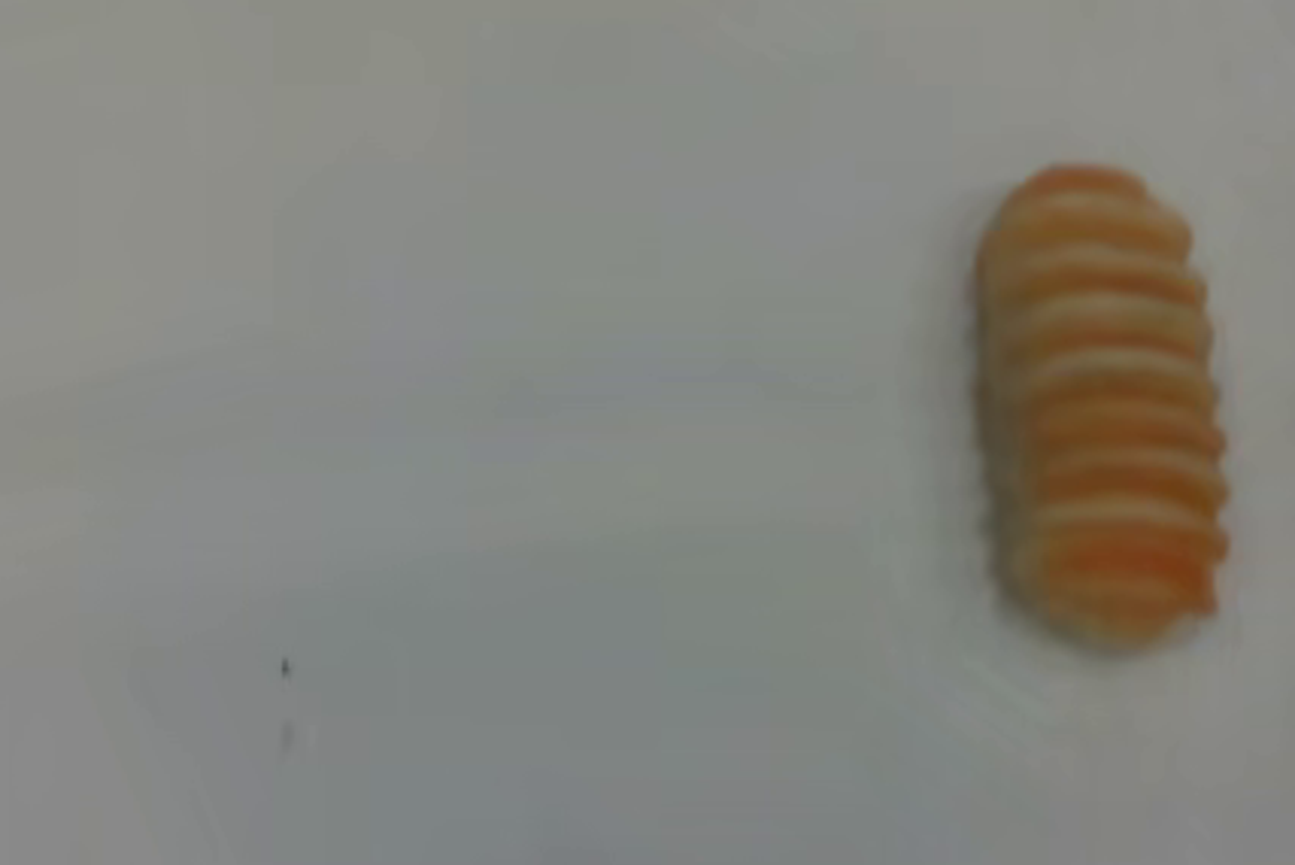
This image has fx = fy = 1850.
For the striped bun, is its width over 40 mm? Yes
Figure out the length of the striped bun. Measure in millimetres. 148 mm
What's the distance from my viewpoint to the striped bun in millimetres? 507 mm
